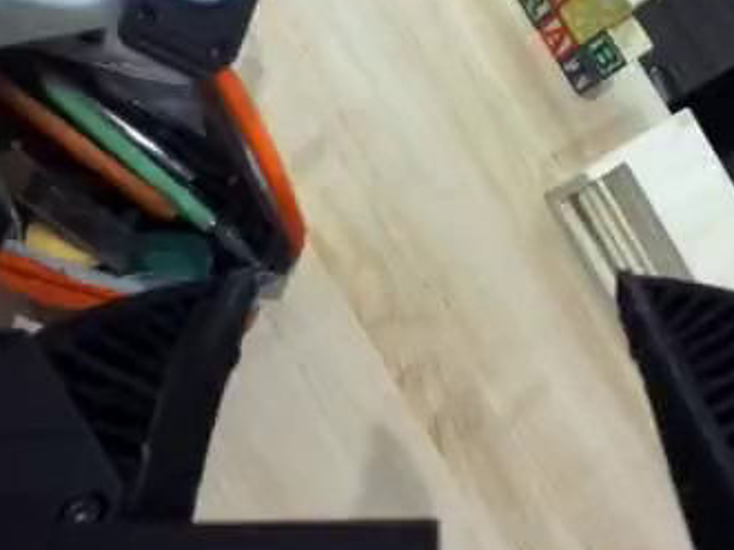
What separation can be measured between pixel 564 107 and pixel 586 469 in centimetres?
25.5

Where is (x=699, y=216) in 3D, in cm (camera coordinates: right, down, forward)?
(22.9, -4.0, 54.1)

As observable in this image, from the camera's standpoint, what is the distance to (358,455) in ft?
1.571

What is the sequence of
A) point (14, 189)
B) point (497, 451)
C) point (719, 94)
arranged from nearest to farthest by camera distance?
point (14, 189), point (497, 451), point (719, 94)

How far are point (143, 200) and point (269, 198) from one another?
6.5 centimetres

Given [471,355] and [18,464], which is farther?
[471,355]

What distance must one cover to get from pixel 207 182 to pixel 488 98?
0.227 m

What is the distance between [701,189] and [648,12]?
1574mm

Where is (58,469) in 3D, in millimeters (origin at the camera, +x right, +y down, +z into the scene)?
(-43, 27, 120)

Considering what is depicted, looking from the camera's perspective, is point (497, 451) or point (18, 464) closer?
point (18, 464)

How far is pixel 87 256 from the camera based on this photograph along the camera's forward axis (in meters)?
0.421

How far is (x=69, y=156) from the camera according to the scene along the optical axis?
16.40 inches

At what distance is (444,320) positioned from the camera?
20.29 inches

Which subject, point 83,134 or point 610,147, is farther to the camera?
point 610,147

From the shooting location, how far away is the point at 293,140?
0.502 meters

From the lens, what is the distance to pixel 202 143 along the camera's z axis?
43.3cm

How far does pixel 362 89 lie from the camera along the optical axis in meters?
0.527

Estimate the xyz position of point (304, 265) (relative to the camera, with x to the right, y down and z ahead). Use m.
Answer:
(-0.036, -0.006, 0.489)

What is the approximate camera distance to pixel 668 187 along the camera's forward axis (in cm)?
53.7

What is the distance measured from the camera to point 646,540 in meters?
0.537

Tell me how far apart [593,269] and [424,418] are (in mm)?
162

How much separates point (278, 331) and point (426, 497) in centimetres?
13.2

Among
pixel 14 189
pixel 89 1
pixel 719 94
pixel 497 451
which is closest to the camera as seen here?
pixel 89 1
